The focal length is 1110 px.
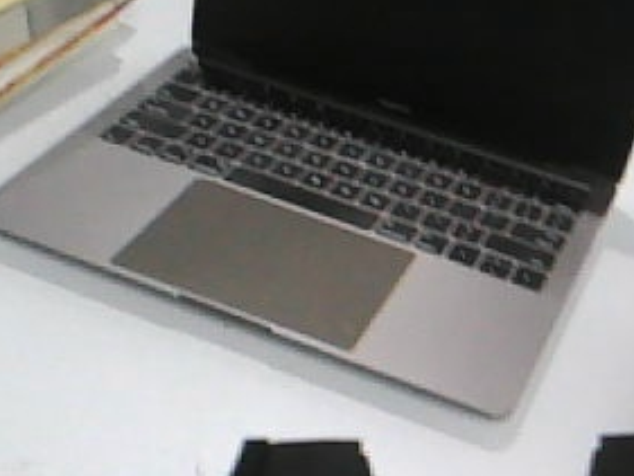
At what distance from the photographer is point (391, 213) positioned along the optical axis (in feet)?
2.062

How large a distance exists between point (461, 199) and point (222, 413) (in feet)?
0.658

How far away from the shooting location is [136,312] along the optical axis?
574 mm

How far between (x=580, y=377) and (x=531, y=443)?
5.3 cm

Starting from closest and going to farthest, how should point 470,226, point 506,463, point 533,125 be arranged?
point 506,463 → point 470,226 → point 533,125

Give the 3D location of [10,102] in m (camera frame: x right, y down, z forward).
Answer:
(-0.184, -0.083, 0.707)

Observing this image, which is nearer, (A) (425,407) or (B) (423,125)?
(A) (425,407)

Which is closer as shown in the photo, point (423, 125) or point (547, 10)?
point (547, 10)

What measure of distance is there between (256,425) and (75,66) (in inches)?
12.69

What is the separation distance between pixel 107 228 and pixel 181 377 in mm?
107

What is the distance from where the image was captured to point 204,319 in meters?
0.572

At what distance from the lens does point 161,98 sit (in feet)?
2.306

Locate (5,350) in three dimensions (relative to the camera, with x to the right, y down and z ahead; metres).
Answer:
(-0.145, 0.053, 0.550)

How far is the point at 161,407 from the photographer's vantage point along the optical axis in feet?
1.731

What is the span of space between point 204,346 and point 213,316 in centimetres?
2.0

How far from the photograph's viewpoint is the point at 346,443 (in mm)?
112

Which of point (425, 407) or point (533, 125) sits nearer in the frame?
point (425, 407)

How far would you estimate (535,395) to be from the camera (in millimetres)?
542

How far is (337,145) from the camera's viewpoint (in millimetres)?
677

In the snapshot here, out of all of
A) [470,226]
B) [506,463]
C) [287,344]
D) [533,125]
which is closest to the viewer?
[506,463]

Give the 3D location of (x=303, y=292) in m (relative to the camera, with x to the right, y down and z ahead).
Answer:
(-0.007, 0.028, 0.577)

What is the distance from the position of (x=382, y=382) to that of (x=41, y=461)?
0.515 ft

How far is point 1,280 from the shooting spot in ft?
1.924
